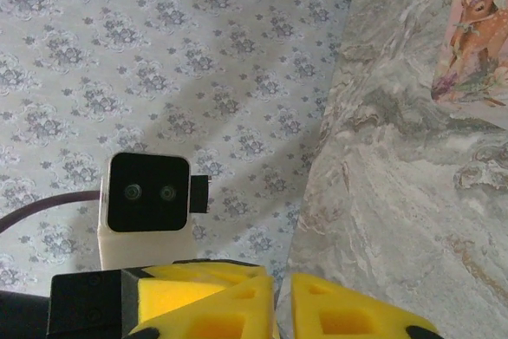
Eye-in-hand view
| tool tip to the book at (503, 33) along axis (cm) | 15.7 |
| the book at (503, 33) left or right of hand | right |
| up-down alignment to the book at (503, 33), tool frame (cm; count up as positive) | 5.6 |
